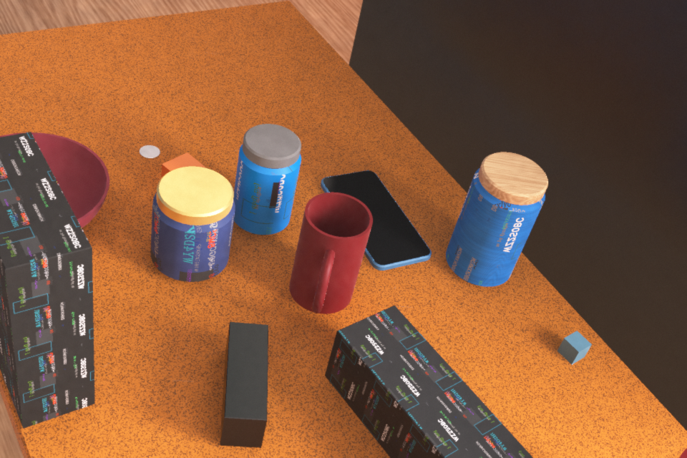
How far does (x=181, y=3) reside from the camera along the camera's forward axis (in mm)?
2879

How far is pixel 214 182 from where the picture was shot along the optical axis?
86.7 centimetres

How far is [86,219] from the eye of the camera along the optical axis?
86.8cm

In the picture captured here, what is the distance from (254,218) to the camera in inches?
36.98

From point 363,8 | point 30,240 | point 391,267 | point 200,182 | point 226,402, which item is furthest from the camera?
point 363,8

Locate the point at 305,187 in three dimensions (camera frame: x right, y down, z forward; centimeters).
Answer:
(-4.5, -5.0, 103.7)

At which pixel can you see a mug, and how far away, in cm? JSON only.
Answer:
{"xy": [330, 252], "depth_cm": 82.7}

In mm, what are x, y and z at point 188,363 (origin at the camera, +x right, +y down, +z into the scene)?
(-146, 127, 818)

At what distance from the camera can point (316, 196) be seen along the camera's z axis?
0.861 metres

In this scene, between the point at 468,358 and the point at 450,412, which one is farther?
the point at 468,358

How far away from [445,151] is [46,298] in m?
0.825

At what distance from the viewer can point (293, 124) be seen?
1124 millimetres

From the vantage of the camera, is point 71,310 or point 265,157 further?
point 265,157

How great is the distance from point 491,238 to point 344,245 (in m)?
0.176

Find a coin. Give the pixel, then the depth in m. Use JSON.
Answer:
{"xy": [149, 152], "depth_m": 1.028}

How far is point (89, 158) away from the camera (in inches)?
36.95

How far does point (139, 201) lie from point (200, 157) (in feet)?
0.354

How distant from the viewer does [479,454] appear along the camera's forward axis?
2.363ft

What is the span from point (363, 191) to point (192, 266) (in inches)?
10.11
